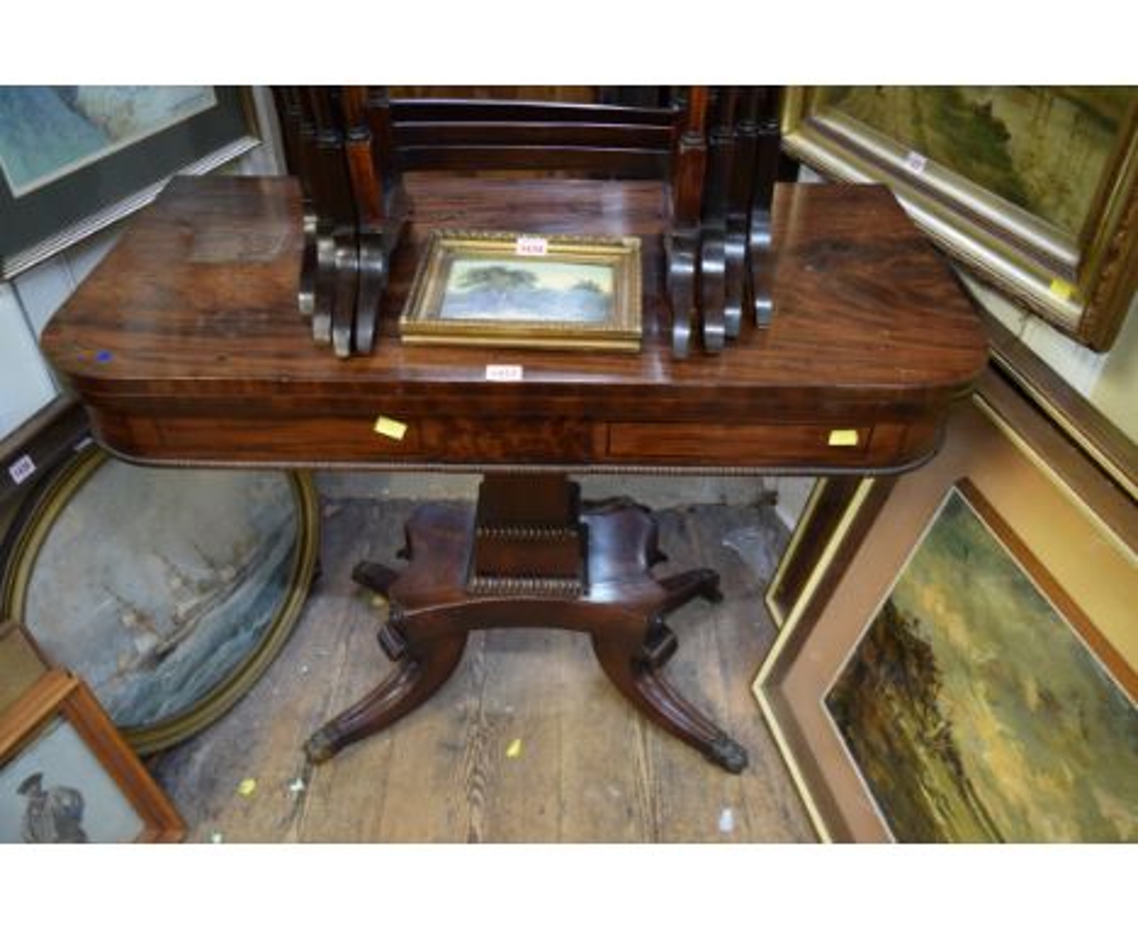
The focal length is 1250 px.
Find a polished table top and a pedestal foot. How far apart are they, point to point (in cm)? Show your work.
Polished table top: pixel (307, 404), depth ≈ 116.2 cm
Pedestal foot: pixel (390, 696), depth ≈ 167.2 cm
Difference in the image plane ≈ 36.5 cm
Depth difference = 167.2 - 116.2 = 51.0 cm
Straight-line distance = √(difference in the image plane² + depth difference²) = √(36.5² + 51.0²) = 62.7 cm
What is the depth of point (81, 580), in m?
1.53
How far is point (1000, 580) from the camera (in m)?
1.32
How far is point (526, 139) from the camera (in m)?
1.26
